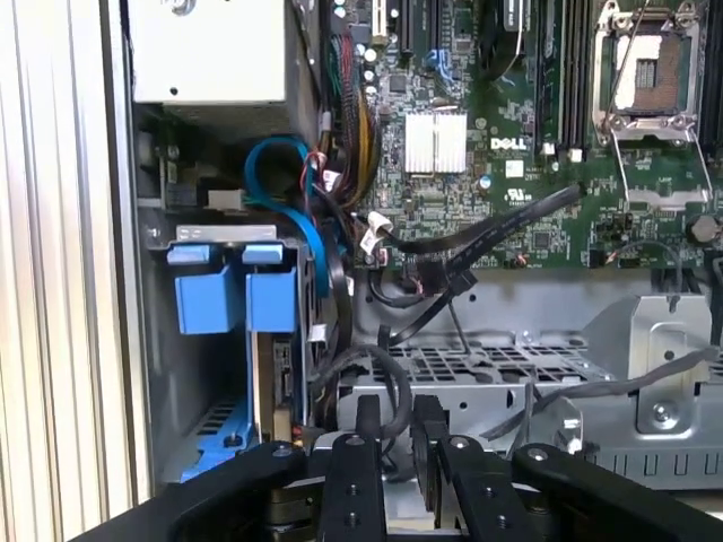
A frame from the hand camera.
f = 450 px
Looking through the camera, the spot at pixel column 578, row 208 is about 333mm away.
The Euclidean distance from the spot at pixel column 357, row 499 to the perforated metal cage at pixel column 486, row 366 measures 225mm.
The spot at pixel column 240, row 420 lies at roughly 264mm from the camera.
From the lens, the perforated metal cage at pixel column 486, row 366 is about 299mm away.
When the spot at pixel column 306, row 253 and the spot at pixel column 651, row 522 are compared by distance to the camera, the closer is the spot at pixel column 651, row 522.
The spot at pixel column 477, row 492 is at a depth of 92mm.
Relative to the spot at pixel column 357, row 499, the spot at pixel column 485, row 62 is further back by 194mm.
